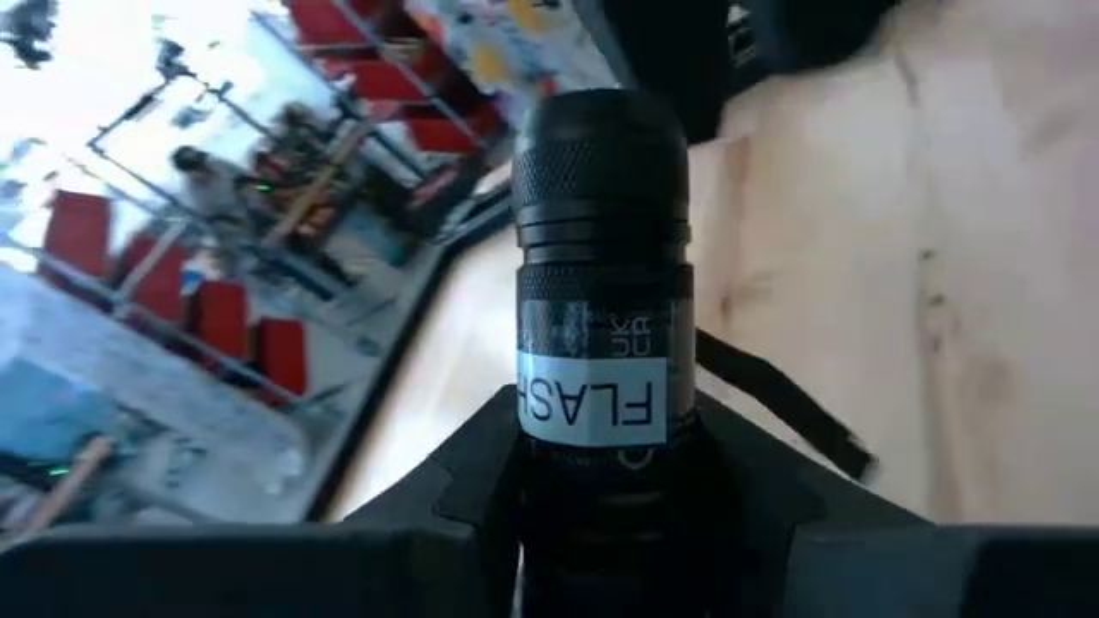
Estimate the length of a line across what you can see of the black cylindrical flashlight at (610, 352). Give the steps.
True size ≈ 2.6 cm
Endpoints: (517, 355), (692, 351)
Size in the image = √((692 − 517)² + (355 − 351)²) = 175 px
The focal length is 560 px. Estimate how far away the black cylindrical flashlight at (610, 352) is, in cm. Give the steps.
Distance = focal length × true size / size in the image = 560 × 2.6 / 175 = 8.3 cm
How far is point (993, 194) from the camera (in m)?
0.23
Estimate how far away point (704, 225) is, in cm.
37.3
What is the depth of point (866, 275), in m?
0.26
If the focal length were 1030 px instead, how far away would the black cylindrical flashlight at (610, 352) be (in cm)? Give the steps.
Distance = focal length × true size / size in the image = 1030 × 2.6 / 175 = 15.3 cm
